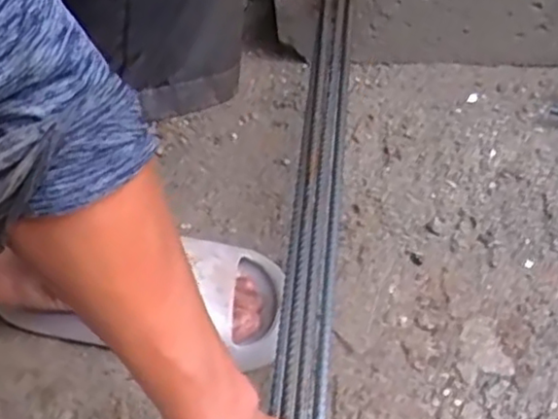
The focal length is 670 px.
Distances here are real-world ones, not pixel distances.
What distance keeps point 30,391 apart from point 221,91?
0.320 metres

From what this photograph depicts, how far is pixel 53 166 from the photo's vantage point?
30.5cm

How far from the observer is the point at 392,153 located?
0.737 meters

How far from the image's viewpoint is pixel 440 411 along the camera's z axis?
570 mm

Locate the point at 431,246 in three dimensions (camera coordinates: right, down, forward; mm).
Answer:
(153, 37, 670)

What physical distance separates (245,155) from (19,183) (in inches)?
18.31

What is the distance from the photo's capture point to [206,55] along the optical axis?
1.572 feet

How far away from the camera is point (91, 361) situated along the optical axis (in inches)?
24.42

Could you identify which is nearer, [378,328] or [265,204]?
[378,328]

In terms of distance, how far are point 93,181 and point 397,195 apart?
44.7 cm

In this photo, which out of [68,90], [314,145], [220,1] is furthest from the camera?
[314,145]

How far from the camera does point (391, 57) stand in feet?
2.630

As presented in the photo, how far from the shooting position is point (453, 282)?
646 millimetres

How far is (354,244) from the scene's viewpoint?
68.3 centimetres

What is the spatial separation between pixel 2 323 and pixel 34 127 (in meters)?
0.403

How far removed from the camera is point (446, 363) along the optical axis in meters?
0.596

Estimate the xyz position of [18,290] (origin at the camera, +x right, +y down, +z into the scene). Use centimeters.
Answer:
(-21.4, 6.6, 57.1)

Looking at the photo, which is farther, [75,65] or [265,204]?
[265,204]

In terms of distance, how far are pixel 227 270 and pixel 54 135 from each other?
0.350 meters

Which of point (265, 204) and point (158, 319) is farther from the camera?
point (265, 204)

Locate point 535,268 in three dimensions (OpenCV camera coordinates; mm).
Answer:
(249, 58, 644)

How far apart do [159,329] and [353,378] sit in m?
0.281

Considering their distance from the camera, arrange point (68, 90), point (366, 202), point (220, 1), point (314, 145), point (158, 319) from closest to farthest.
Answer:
1. point (68, 90)
2. point (158, 319)
3. point (220, 1)
4. point (314, 145)
5. point (366, 202)
